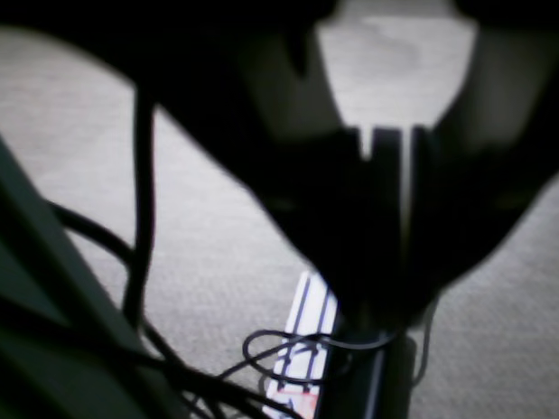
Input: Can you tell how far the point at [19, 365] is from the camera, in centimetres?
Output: Approx. 15.8 centimetres.
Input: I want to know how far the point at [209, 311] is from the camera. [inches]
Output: Approx. 29.0 inches.
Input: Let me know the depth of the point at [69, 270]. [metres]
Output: Approx. 0.189 metres.
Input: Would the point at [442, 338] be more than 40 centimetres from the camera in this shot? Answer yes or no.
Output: Yes.
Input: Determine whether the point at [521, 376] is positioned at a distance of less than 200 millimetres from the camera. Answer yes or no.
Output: No.
